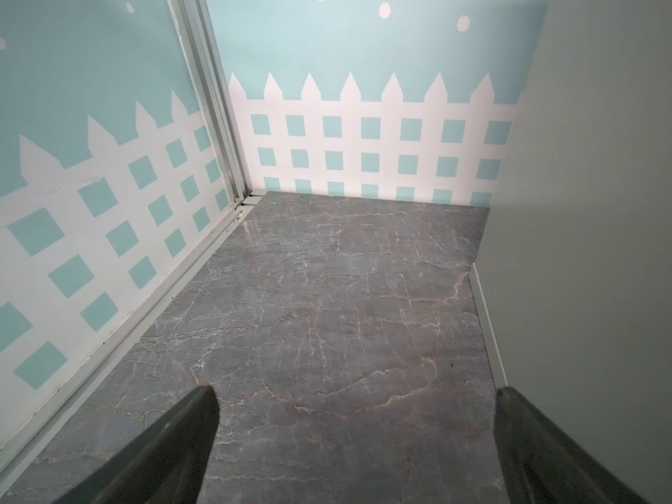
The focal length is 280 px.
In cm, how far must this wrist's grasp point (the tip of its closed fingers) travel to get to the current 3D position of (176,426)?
5.1

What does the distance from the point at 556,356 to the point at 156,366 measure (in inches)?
11.44

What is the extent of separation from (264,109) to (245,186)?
0.134 metres

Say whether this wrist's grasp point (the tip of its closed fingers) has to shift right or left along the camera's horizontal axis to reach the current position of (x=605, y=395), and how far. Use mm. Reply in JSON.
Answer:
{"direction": "right", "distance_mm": 103}

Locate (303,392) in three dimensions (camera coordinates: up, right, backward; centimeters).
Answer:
(-10.1, -2.4, -22.3)

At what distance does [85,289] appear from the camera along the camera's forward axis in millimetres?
312

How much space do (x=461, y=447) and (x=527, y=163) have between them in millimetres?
184

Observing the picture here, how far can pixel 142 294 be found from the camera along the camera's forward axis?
37.6cm

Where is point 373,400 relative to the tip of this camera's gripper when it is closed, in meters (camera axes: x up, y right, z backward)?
(-0.056, 0.024, -0.118)

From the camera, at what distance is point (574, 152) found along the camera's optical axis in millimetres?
134

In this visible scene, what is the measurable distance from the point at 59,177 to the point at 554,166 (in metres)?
0.402

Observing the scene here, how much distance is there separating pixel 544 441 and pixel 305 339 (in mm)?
207

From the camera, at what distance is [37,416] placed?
0.280 metres

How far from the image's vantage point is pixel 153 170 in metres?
0.370

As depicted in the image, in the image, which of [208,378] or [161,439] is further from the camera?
[208,378]

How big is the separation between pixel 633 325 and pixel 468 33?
1.189ft

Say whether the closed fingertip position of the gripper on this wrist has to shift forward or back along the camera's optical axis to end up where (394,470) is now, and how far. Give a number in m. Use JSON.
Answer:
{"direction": "forward", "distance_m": 0.085}

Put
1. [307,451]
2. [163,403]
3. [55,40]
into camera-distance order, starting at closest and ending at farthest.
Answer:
[307,451] < [163,403] < [55,40]

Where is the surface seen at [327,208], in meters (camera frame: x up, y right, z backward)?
(0.063, -0.011, -0.427)

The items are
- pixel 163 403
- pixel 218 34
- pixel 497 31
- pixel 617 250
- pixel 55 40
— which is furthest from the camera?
pixel 218 34

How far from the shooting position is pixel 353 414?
0.208 meters

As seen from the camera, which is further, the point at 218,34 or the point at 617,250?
the point at 218,34

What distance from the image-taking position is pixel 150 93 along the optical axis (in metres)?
0.352

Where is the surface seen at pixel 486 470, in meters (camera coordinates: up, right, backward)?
(-0.128, 0.095, -0.175)

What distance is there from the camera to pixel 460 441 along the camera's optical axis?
7.41 inches

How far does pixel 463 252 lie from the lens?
12.99 inches

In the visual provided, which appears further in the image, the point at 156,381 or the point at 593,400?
the point at 156,381
